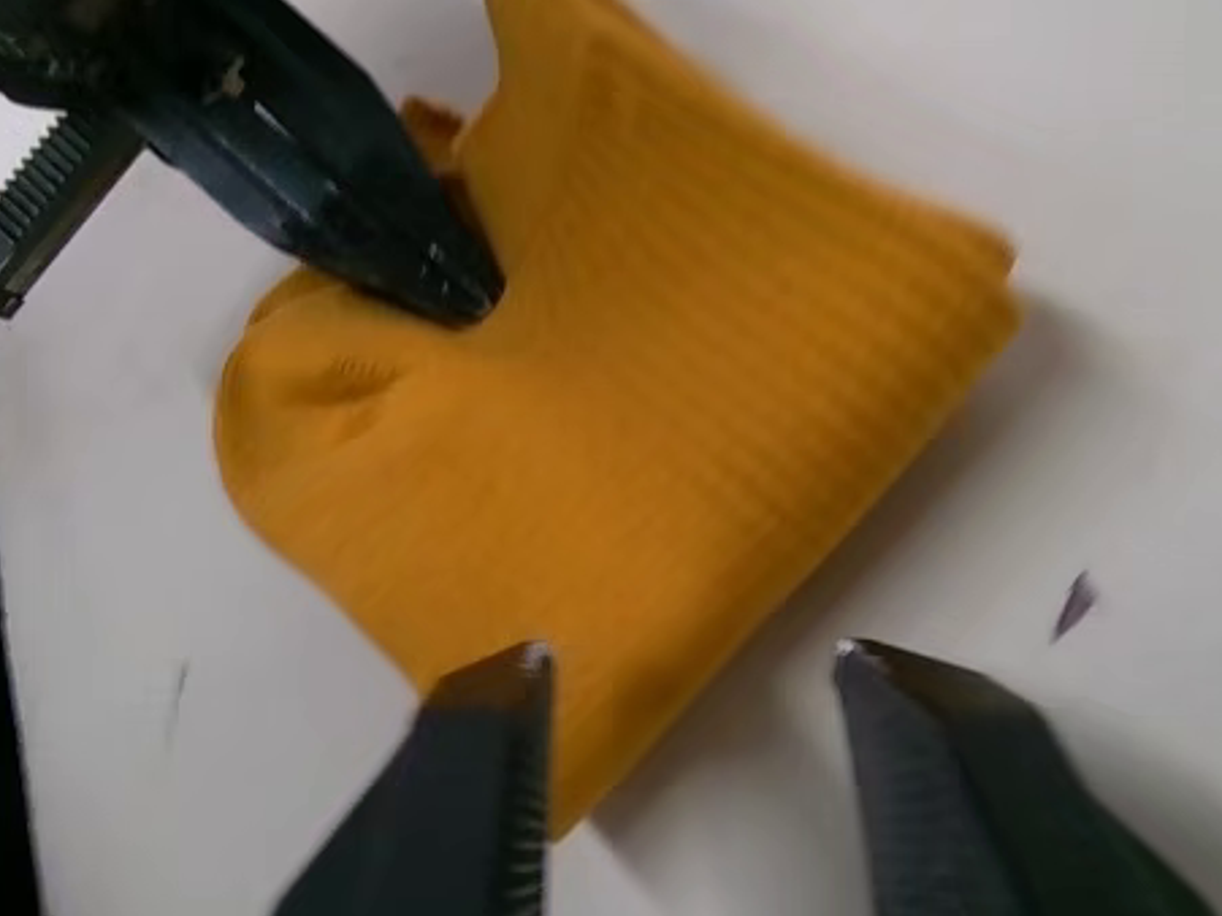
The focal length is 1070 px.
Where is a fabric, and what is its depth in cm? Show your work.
Position in the image: (735, 326)
Edges: (392, 653), (762, 119)
Size in pixels = √((762 − 392)² + (653 − 119)²) = 650 px
Real size ≈ 8.4 cm
Depth = focal length × real size ÷ size in pixels = 1070 × 8.4 ÷ 650 = 13.8 cm
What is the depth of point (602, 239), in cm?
14.8
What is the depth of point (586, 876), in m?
0.134
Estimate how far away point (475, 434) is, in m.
0.154
